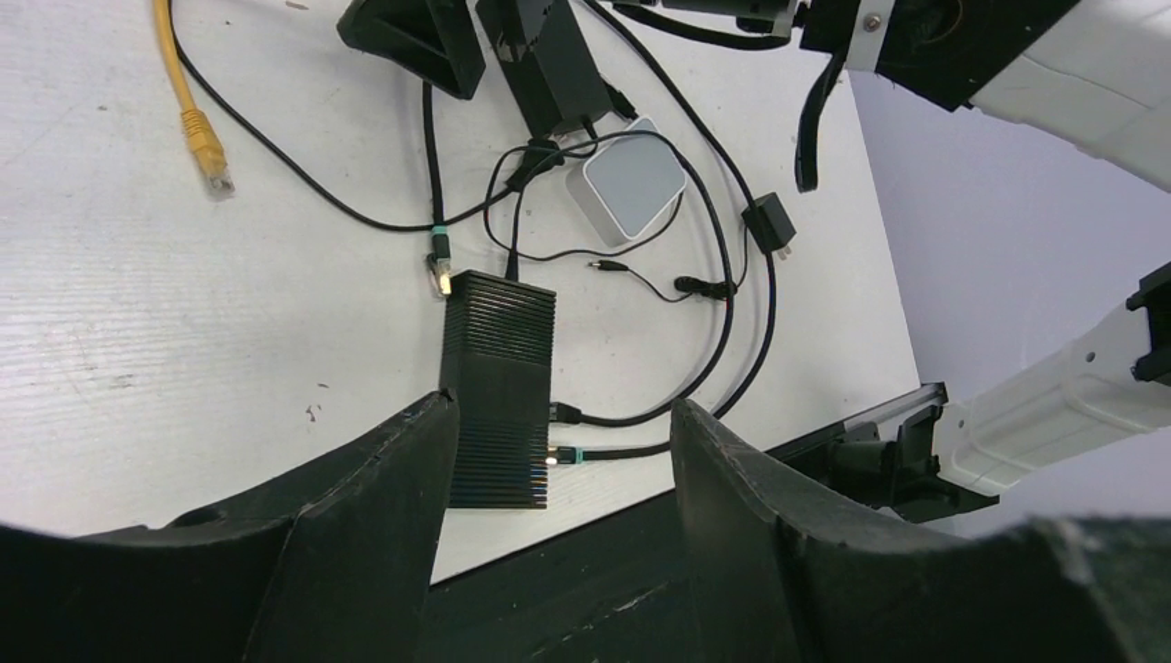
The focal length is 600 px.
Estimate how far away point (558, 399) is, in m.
0.42
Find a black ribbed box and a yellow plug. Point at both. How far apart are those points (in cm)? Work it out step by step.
Black ribbed box: pixel (497, 325), depth ≈ 36.6 cm
Yellow plug: pixel (205, 145), depth ≈ 29.5 cm
Difference in the image plane ≈ 16.2 cm
Depth difference = 36.6 − 29.5 = 7.1 cm
Total distance = √(difference in the image plane² + depth difference²) = √(16.2² + 7.1²) = 17.7 cm
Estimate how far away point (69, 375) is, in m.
0.26
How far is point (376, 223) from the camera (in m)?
0.35
